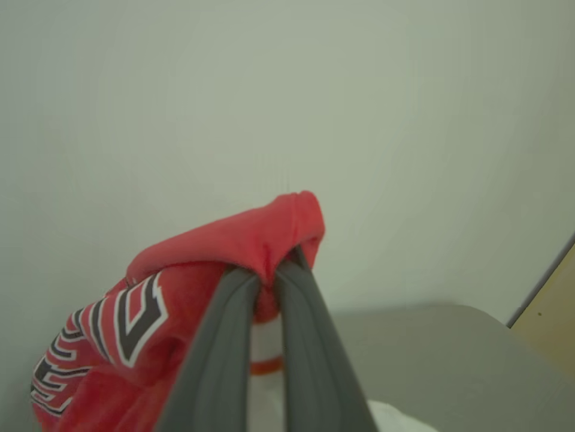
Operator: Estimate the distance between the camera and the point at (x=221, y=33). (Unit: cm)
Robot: 30.5 cm
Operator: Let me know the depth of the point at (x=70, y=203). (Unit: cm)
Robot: 32.2 cm
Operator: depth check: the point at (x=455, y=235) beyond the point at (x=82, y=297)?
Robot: yes
